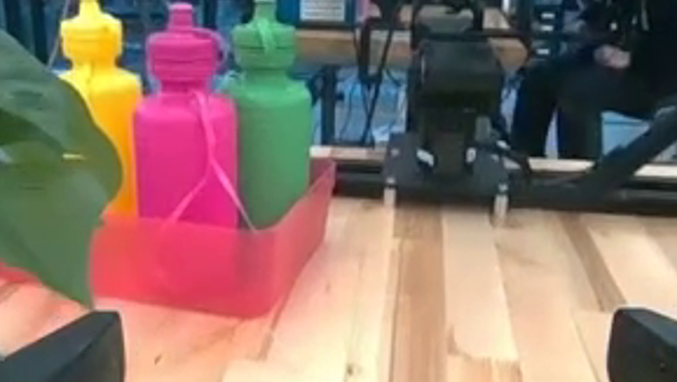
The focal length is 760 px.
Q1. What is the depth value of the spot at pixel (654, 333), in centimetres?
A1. Approximately 9.7 cm

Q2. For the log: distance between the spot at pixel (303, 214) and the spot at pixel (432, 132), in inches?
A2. Approximately 9.1 in

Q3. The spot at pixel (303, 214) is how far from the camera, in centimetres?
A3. Approximately 56.3 cm

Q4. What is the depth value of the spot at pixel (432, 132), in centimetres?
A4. Approximately 74.7 cm

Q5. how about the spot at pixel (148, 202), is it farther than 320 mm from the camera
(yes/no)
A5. Yes

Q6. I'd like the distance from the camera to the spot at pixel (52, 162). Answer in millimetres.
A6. Approximately 223 mm

